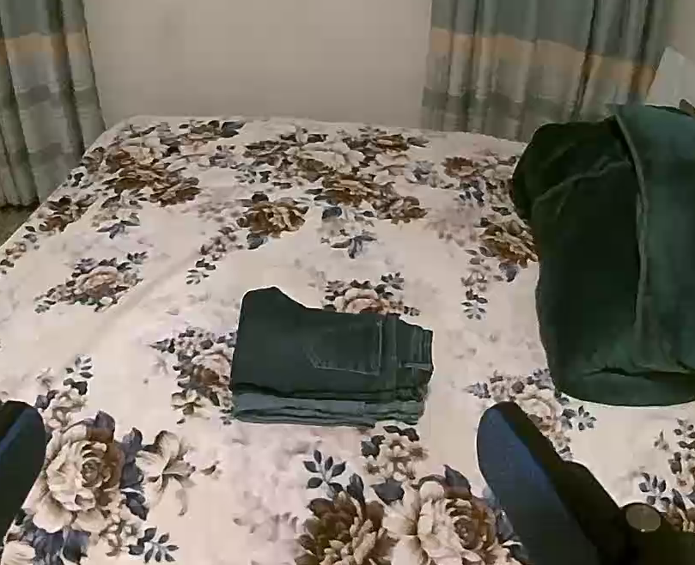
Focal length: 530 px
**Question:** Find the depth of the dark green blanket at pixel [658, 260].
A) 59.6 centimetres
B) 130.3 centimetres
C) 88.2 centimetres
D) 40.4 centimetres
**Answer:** C)

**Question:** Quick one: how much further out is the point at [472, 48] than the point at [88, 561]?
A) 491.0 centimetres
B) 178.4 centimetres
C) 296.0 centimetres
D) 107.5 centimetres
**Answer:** D)

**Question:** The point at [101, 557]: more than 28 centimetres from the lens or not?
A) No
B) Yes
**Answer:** B)

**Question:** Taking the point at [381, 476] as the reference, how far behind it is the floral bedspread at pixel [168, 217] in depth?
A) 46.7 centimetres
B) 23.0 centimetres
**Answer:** A)

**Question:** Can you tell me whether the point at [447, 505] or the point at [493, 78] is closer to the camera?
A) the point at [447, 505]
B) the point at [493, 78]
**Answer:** A)

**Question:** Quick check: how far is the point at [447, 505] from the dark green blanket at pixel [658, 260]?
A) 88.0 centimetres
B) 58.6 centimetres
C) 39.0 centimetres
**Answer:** B)

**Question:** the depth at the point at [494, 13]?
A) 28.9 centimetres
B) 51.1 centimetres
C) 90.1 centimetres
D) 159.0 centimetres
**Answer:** D)

